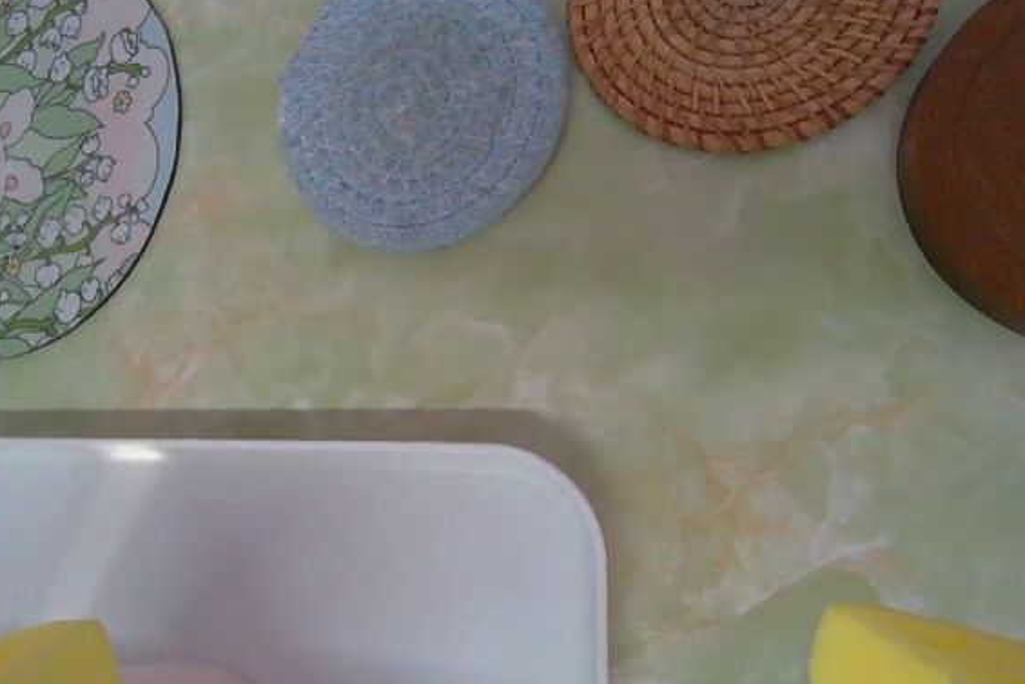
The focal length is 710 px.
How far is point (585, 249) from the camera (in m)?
0.226
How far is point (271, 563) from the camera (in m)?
0.242
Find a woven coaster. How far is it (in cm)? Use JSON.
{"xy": [724, 40], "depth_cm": 21.5}
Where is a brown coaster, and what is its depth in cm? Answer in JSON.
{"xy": [962, 140], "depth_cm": 19.1}
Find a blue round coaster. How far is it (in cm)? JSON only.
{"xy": [427, 82], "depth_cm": 24.1}
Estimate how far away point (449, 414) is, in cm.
23.3
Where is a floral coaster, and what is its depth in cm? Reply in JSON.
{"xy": [22, 95], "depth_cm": 29.7}
